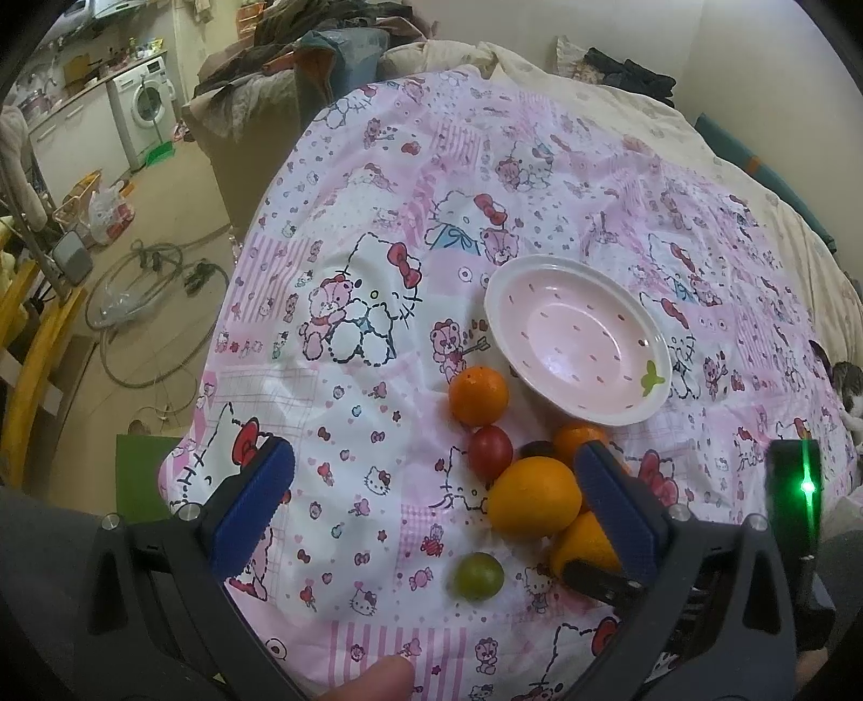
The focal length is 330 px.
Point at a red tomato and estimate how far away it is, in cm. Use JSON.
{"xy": [490, 453], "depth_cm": 21.2}
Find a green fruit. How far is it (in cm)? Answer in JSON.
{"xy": [477, 576], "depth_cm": 15.9}
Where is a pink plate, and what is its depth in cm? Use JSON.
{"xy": [494, 316], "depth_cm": 26.9}
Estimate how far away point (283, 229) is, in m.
0.329
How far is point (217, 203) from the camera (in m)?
1.094
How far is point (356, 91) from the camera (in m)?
0.371
